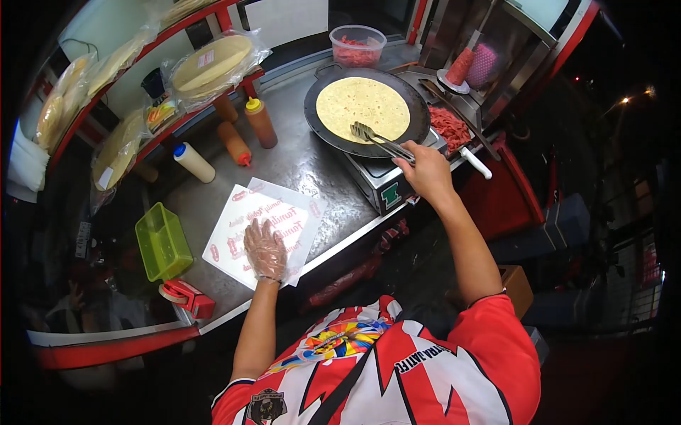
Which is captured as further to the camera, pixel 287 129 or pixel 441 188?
pixel 287 129

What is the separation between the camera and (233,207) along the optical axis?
603mm

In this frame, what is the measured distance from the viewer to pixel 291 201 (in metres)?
0.61

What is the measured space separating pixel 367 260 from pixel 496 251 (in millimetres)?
820

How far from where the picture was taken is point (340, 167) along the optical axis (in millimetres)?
646

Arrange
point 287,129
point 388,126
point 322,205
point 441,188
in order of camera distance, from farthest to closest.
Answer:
point 287,129 > point 322,205 > point 388,126 > point 441,188

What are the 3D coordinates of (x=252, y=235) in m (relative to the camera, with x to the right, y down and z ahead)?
(-0.231, 0.053, 0.554)

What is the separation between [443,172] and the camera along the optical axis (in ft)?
1.17

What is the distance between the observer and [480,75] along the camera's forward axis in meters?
0.57

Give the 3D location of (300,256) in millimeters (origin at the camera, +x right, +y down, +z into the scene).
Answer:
(-100, 109, 571)

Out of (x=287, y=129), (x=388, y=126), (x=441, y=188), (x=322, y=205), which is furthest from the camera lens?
(x=287, y=129)

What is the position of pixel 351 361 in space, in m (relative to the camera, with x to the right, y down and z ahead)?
(0.021, 0.228, 0.285)

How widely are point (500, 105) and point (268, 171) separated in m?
0.86

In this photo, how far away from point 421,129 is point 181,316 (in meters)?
0.88

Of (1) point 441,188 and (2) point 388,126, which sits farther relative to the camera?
(2) point 388,126

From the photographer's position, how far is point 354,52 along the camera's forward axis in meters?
0.65

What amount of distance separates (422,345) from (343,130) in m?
0.47

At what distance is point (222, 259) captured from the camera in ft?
1.84

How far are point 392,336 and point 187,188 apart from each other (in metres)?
0.76

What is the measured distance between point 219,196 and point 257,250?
0.852 ft

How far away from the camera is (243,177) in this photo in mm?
646

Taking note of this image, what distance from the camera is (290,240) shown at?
1.912 ft
